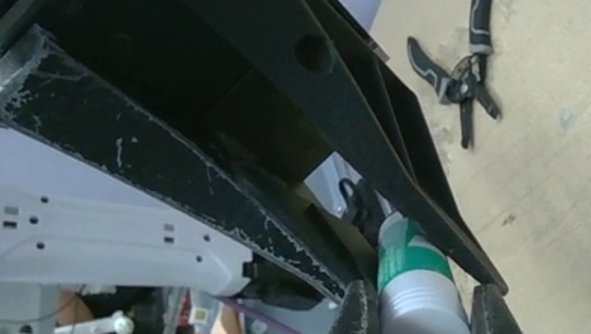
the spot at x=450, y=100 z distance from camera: 55.4 centimetres.
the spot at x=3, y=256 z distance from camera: 49.0 centimetres.
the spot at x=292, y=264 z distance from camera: 17.3 centimetres.
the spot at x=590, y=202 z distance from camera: 38.7 centimetres.
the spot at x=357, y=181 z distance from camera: 71.8 centimetres.
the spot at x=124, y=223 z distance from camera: 53.3 centimetres.
